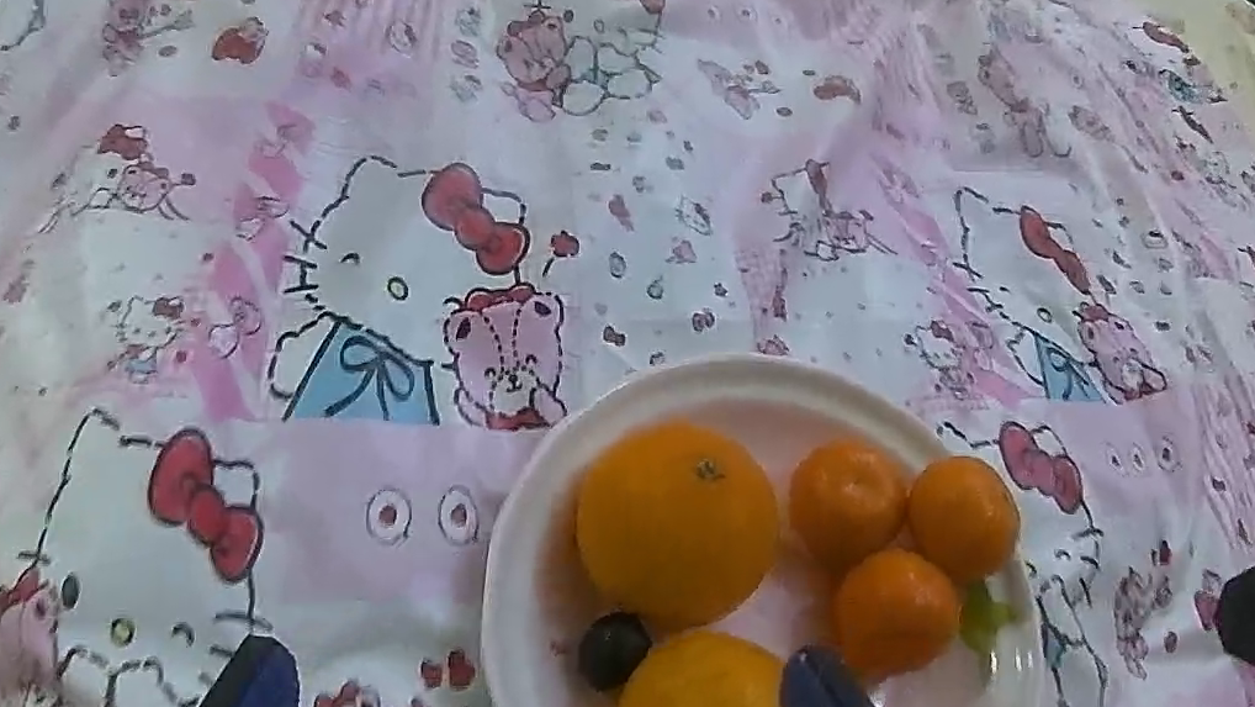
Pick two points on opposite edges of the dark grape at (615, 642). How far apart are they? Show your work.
Actual span: about 2.4 cm
Edges: (586, 678), (637, 618)
Apparent span = sqrt((637 - 586)^2 + (678 - 618)^2) = 79 px
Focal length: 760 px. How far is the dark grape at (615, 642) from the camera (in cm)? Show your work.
Distance = focal length * actual span / apparent span = 760 * 2.4 / 79 = 23.1 cm
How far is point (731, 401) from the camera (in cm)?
26.7
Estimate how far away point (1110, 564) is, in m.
0.26
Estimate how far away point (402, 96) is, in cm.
33.4
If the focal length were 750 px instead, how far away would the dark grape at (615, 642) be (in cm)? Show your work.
Distance = focal length * actual span / apparent span = 750 * 2.4 / 79 = 22.8 cm
